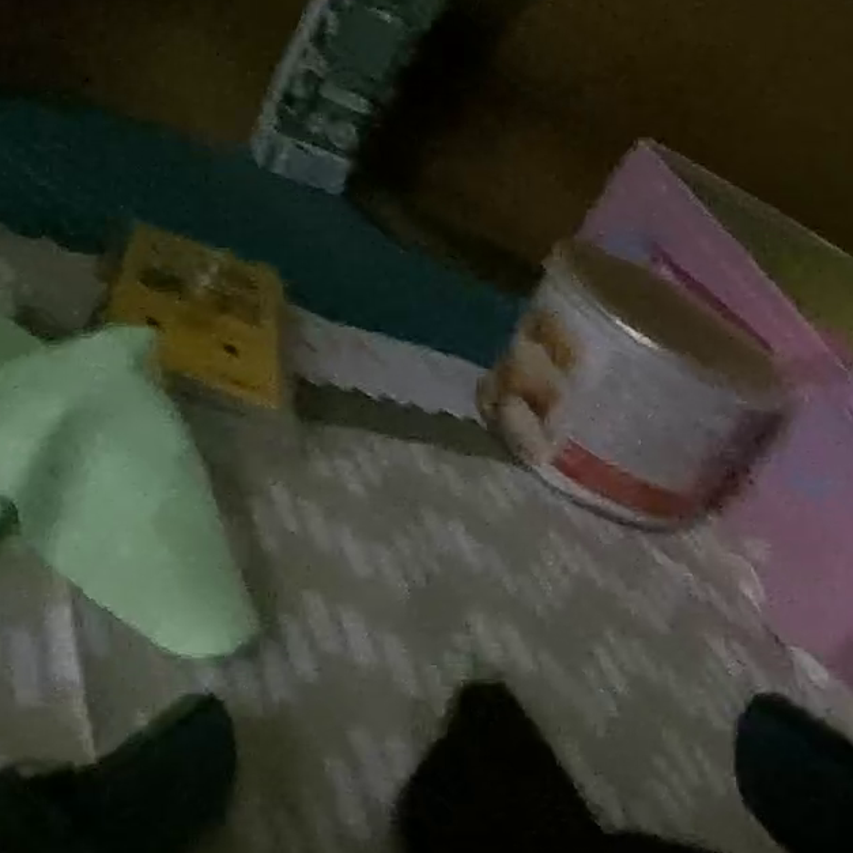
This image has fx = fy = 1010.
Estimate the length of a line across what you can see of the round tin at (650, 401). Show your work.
Physical size ≈ 8.3 cm
Edge pixels: (513, 330), (758, 457)
Size in the image = √((758 - 513)² + (457 - 330)²) = 276 px
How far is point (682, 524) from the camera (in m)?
0.301
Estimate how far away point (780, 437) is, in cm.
31.5
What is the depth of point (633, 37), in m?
0.498
